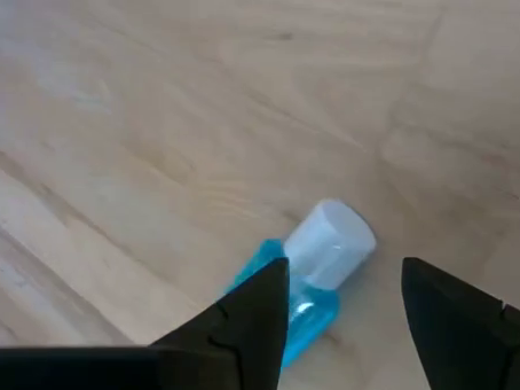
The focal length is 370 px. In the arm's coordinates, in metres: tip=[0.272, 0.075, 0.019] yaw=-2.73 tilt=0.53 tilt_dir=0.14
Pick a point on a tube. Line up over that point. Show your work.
Tube: at (307, 281)
Spot straight below the gripper: (358, 260)
Offset right in the image ≈ -0.014 m
Offset up in the image ≈ -0.008 m
Image right, in the arm's axes = (cos(yaw), sin(yaw)) = (cos(-2.73), sin(-2.73)) = (-0.916, -0.400)
Image up, in the arm's axes = (-sin(yaw), cos(yaw)) = (0.400, -0.916)
Move = offset right × image right + offset up × image up = -0.014 × (-0.916, -0.400) + (-0.008) × (0.400, -0.916) = (0.010, 0.013) m
Goal = tip + move = (0.272, 0.075) + (0.010, 0.013) = (0.282, 0.088) m
Length of the move = √(0.010² + 0.013²) = 0.016 m
Lined up to begin with (within 0.02 m)? 0.016 < 0.02, so yes
